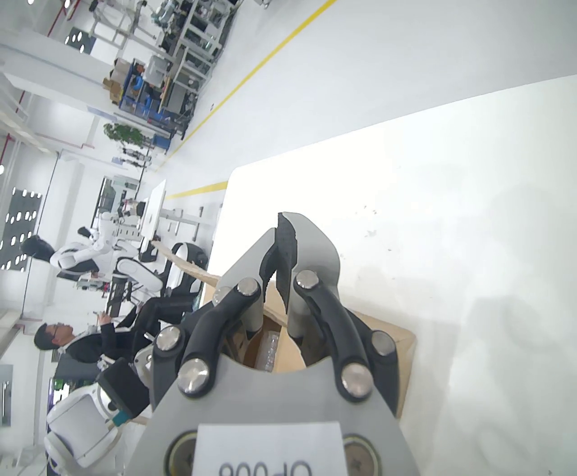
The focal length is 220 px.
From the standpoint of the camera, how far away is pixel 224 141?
2871 mm

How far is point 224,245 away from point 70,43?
7.549m

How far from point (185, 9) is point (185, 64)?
932mm

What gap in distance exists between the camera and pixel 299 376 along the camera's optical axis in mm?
61

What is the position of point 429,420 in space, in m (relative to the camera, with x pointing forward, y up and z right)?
(0.227, -0.217, 0.175)

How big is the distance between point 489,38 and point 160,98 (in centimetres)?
617.1

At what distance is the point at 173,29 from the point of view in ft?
13.027

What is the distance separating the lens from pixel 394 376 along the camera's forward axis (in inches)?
2.48

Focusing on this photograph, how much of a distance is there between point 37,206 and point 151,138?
10.637 ft

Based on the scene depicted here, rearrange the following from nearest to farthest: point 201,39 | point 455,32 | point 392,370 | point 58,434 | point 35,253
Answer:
point 392,370 → point 58,434 → point 455,32 → point 35,253 → point 201,39

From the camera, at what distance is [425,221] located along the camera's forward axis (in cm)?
27.6

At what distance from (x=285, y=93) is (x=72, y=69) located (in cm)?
581.9

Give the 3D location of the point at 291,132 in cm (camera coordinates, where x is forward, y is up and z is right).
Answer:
(168.5, 78.2, 9.8)

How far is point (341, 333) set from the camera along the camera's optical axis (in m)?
0.068

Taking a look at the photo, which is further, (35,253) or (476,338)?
(35,253)

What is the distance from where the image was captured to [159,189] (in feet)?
7.109

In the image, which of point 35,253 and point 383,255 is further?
point 35,253

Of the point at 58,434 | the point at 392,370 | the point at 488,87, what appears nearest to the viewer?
the point at 392,370

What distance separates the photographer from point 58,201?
535.3 centimetres

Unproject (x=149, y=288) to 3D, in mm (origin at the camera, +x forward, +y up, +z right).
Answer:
(2092, -552, -1250)

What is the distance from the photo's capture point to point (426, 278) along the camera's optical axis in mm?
263

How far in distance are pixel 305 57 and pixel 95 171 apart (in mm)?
6797
